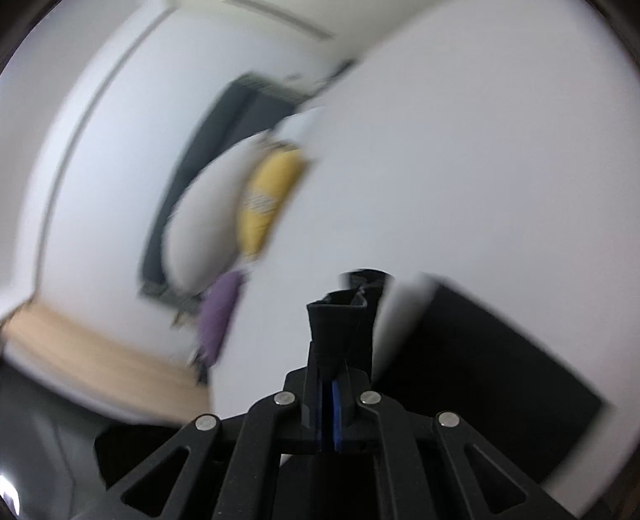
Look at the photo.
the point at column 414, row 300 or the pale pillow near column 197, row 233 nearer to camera The point at column 414, row 300
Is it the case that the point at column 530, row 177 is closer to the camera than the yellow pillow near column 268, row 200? Yes
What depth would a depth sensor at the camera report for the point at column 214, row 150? About 167.3 centimetres
